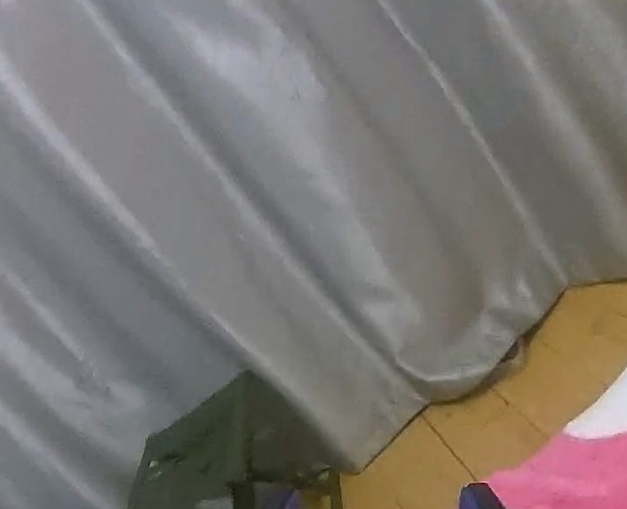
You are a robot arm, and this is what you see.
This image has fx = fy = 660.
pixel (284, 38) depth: 39.2 inches
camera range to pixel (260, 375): 44.6 inches
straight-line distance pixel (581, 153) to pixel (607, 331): 12.4 inches
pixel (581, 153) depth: 42.7 inches
